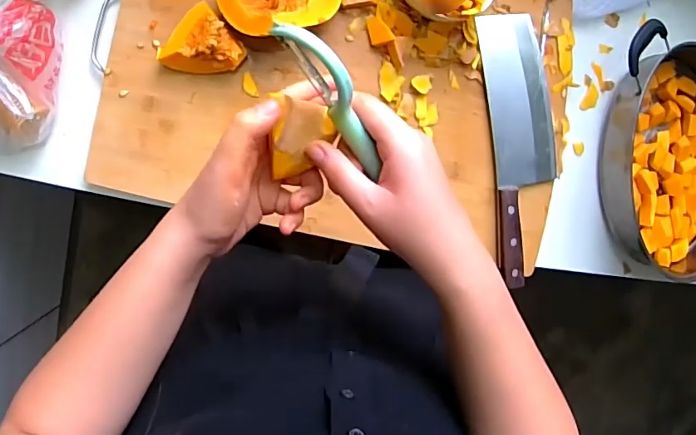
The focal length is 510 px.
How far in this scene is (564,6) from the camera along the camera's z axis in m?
0.59

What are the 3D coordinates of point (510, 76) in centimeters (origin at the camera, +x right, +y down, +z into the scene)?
(20.6, -15.9, 58.7)

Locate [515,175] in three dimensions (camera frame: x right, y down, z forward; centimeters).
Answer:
(20.6, -4.4, 59.7)

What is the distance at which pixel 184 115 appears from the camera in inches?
21.01

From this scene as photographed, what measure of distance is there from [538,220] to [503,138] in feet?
0.36

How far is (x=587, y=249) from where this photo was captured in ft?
2.16

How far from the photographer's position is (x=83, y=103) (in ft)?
1.73

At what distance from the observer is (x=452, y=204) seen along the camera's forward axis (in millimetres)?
321

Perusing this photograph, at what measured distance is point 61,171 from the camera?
1.750ft

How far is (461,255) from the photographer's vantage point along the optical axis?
32.0cm

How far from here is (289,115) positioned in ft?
1.03

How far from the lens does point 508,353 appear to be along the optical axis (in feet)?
1.08

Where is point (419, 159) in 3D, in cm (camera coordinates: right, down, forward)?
(4.5, -3.4, 31.2)
